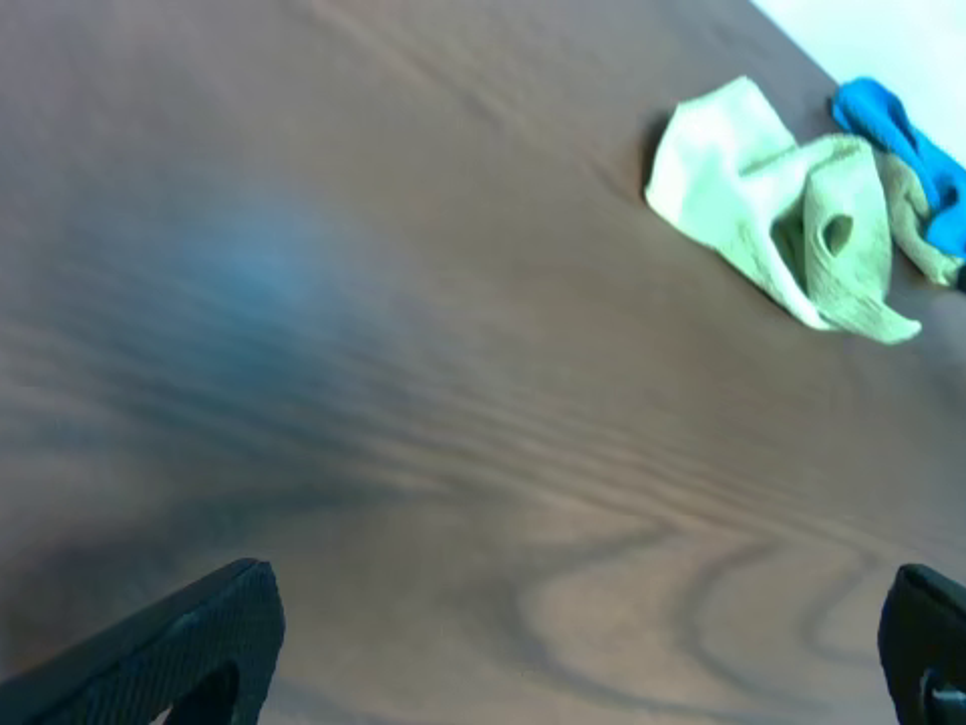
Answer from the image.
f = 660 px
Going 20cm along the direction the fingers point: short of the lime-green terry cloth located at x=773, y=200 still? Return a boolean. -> true
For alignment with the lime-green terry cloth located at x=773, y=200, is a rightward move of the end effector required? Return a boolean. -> true
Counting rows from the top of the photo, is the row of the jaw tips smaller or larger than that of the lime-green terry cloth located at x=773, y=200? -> larger
